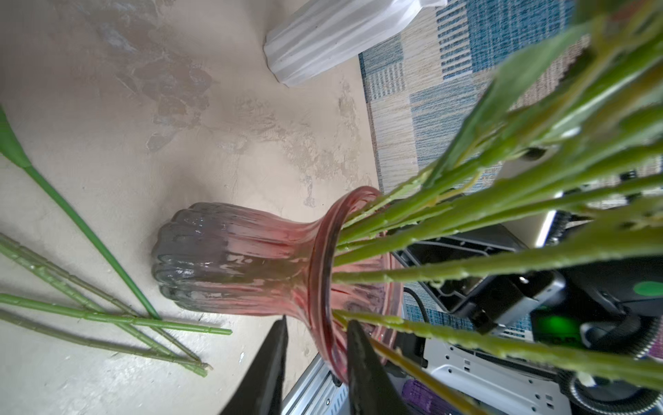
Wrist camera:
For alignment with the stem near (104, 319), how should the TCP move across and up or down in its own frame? 179 millimetres to the left and 81 millimetres down
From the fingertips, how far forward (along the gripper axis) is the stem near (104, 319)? 69 millimetres
